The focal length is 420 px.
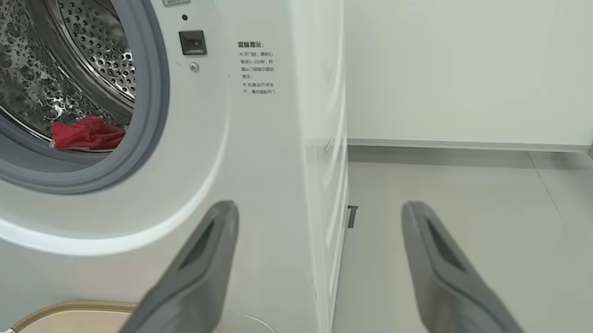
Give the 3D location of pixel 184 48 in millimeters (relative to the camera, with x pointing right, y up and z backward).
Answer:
(-95, 100, -358)

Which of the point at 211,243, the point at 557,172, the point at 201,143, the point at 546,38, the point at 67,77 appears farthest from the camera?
the point at 557,172

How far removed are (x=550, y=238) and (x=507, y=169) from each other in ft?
0.846

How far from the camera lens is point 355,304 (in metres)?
0.672

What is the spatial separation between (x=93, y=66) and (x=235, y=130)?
0.500 meters

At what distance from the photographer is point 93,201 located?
468mm

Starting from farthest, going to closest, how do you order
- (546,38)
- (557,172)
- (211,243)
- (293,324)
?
(557,172), (546,38), (293,324), (211,243)

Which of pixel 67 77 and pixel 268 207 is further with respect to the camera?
pixel 67 77

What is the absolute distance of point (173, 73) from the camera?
0.374 metres

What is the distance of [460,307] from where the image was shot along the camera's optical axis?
7.4 cm

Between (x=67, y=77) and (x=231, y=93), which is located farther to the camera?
(x=67, y=77)

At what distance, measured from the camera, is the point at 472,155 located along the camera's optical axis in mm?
1071

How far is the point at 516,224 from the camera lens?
2.693 feet

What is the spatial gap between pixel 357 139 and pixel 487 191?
0.317m

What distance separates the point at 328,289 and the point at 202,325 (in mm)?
498

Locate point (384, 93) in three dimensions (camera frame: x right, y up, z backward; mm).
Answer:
(199, 165, -954)

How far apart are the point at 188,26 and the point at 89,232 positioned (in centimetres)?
28.1

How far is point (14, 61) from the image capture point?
63.9cm

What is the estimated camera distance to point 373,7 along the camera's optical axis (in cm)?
85.7

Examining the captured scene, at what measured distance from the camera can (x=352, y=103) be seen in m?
0.981

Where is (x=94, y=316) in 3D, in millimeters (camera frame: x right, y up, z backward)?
(-252, -187, -522)

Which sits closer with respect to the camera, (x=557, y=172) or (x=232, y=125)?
(x=232, y=125)

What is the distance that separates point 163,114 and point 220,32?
0.106 m
